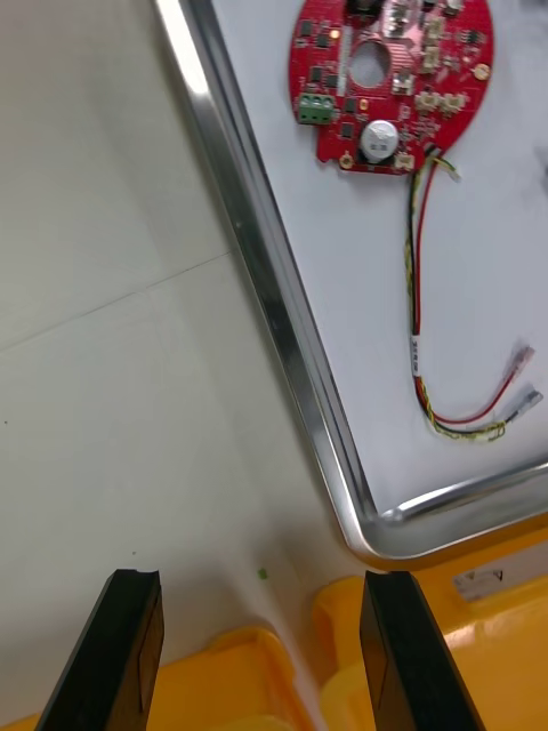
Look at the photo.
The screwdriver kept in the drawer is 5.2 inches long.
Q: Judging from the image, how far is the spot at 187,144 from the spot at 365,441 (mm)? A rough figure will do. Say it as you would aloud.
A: One hundred eighty-five millimetres
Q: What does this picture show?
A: A gripper's two dark fingers are above a pale surface, near a metal-rimmed tray holding a red circuit board with wires attached, with yellow-orange bins along the bottom.
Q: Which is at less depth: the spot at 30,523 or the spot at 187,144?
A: The spot at 187,144
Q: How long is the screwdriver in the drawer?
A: The screwdriver is 5.2 inches long.
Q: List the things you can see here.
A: A red circuit board, a bundle of wires with connectors, a metal-rimmed tray, yellow-orange bins, a pale work surface and two dark gripper fingers.
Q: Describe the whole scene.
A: A shiny metal-rimmed tray with a white base sits on a pale work surface, holding a red circuit board with a bundle of wires running from it. Yellow-orange plastic bins are along the bottom of the view. Two dark gripper fingers reach in from the bottom edge.
